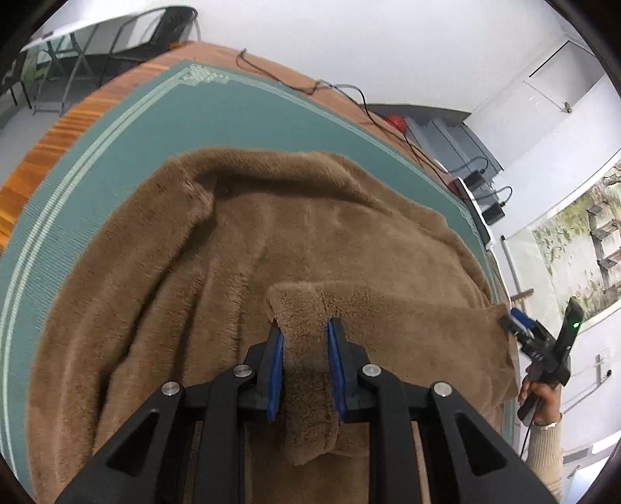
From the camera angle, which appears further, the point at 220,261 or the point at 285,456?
the point at 220,261

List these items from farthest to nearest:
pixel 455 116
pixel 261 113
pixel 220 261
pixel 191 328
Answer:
1. pixel 455 116
2. pixel 261 113
3. pixel 220 261
4. pixel 191 328

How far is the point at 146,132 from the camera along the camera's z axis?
0.544 feet

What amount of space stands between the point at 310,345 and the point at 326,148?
0.260m

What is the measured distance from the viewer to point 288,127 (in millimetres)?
274

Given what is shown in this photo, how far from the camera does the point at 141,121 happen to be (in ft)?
0.551

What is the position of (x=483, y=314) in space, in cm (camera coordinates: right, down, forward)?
(26.3, 7.4, 27.4)

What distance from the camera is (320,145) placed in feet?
0.943

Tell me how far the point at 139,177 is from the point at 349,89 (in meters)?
1.906

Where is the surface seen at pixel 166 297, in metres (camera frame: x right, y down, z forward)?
(-0.070, 0.017, 0.104)

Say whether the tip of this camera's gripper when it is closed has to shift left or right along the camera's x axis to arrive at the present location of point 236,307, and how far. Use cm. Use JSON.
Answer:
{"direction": "left", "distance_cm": 4.0}

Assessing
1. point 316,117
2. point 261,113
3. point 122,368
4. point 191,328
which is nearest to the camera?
point 122,368

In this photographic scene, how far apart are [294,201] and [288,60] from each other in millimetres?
1762

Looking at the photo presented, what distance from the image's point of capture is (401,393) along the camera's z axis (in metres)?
0.062

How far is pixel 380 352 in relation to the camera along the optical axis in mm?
153

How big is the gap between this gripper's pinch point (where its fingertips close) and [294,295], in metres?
0.021

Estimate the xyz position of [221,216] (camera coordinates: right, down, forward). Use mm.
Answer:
(-58, -33, 155)

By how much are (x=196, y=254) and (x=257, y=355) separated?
0.075 metres

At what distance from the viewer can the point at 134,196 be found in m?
0.101

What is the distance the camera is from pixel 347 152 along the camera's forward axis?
316mm

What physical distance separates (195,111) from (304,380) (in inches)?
11.17

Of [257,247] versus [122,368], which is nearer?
[122,368]

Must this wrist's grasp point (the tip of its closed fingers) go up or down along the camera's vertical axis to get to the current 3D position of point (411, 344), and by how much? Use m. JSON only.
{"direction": "down", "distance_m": 0.031}

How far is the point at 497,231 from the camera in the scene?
1202 millimetres

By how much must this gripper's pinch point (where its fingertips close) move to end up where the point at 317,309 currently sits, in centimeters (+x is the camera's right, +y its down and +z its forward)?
(0.7, -0.8, 0.9)

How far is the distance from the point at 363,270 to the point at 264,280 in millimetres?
88

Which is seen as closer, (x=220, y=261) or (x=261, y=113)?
(x=220, y=261)
